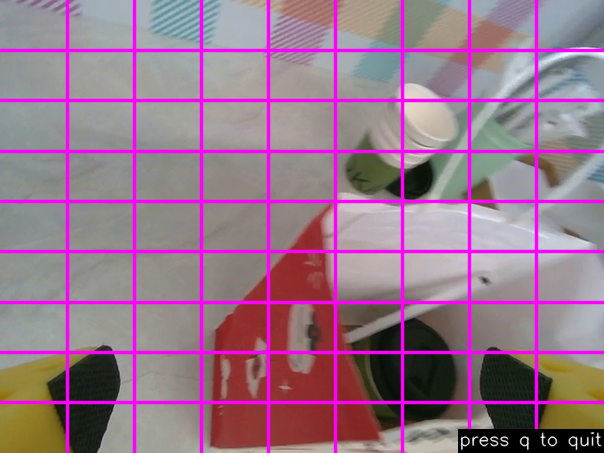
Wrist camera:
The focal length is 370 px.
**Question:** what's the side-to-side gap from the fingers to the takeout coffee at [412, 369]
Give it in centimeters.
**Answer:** 9.8 centimeters to the right

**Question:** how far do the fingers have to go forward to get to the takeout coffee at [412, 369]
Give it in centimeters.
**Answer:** 15.9 centimeters

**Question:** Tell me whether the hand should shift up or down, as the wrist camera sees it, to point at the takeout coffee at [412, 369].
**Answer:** down

